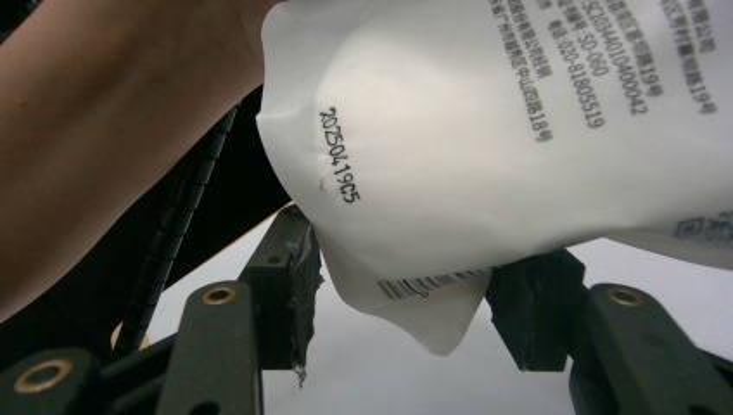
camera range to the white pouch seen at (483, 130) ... 0.06 meters
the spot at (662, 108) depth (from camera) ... 0.07 meters
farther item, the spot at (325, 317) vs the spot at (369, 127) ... The spot at (325, 317)
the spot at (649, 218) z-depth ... 0.08 meters
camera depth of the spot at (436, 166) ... 0.07 meters
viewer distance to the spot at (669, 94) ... 0.07 meters
